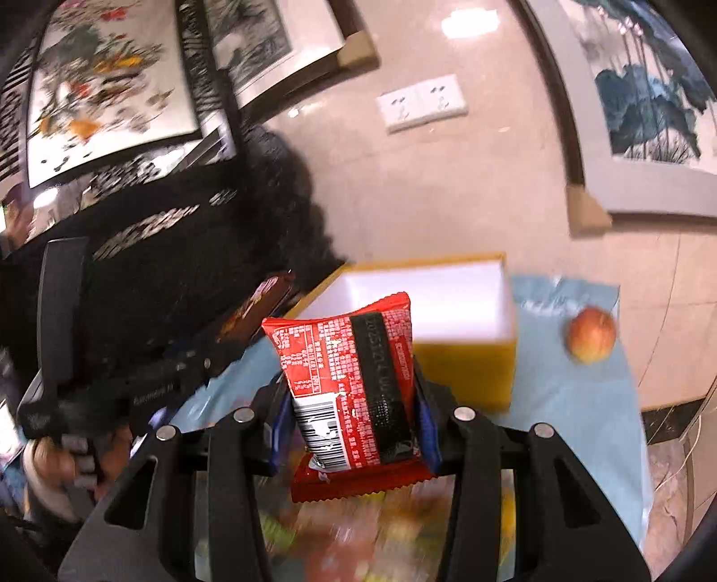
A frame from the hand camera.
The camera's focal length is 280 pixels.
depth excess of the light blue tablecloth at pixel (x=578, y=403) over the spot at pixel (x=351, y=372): 14cm
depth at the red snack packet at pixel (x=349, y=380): 9cm
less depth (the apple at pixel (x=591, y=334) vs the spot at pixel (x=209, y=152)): the apple at pixel (x=591, y=334)
